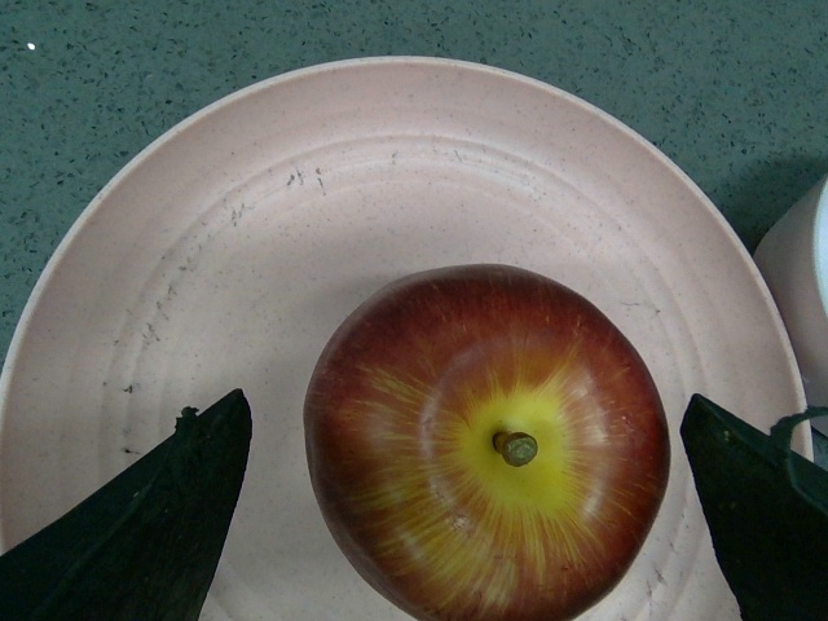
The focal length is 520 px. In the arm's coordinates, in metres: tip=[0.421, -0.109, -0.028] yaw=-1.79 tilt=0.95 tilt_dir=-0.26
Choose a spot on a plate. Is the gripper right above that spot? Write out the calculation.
Plate: at (205, 277)
Spot straight below the gripper: (465, 412)
Offset right in the picture ~ -0.074 m
Offset up in the picture ~ 0.053 m
Picture right, in the arm's axes = (cos(yaw), sin(yaw)) = (cos(-1.79), sin(-1.79)) = (-0.217, -0.976)
Picture up, in the arm's axes = (-sin(yaw), cos(yaw)) = (0.976, -0.217)
Move = offset right * picture right + offset up * picture up = -0.074 * (-0.217, -0.976) + 0.053 * (0.976, -0.217) = (0.068, 0.061) m
New position = tip + move = (0.421, -0.109) + (0.068, 0.061) = (0.489, -0.048) m
Distance to move = sqrt(0.068**2 + 0.061**2) = 0.091 m
Lined up (within 0.02 m)? 0.091 >= 0.02, so no
